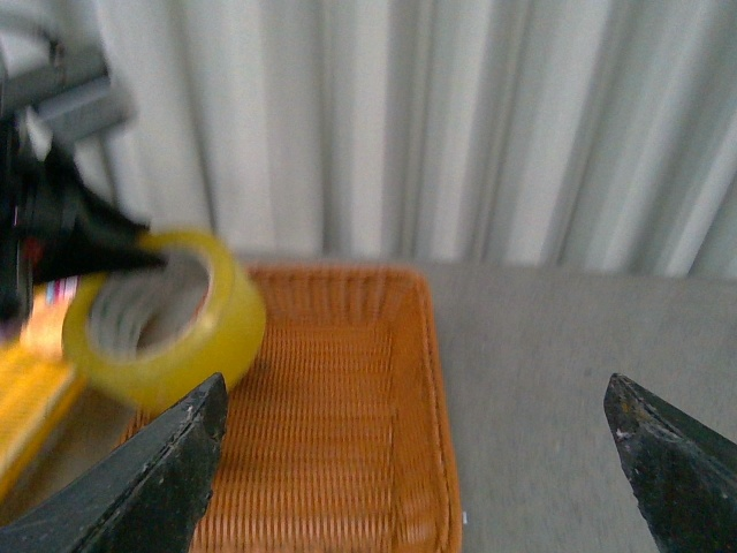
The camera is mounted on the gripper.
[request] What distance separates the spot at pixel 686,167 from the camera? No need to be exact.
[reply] roughly 0.64 m
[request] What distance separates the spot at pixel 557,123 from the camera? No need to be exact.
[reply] roughly 0.60 m
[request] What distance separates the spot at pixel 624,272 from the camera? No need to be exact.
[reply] roughly 0.72 m
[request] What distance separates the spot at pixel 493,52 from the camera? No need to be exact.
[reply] roughly 0.57 m
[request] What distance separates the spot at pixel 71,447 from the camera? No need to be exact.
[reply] roughly 0.41 m
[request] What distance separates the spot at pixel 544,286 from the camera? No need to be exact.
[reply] roughly 0.66 m
